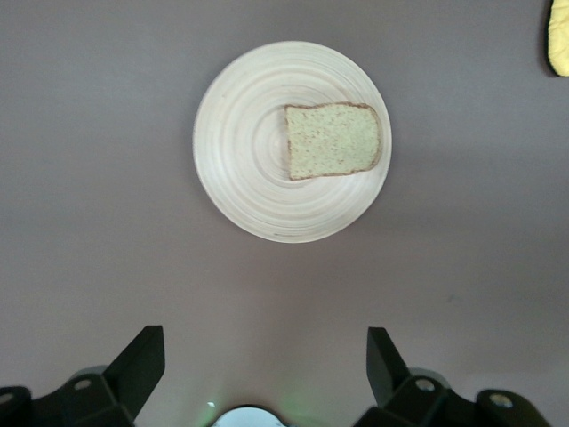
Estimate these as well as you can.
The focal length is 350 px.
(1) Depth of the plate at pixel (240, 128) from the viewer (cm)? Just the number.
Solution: 53.6
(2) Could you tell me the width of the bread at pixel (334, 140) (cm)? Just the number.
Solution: 13.9
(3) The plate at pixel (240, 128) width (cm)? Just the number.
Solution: 29.9
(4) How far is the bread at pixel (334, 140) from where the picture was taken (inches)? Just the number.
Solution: 20.7
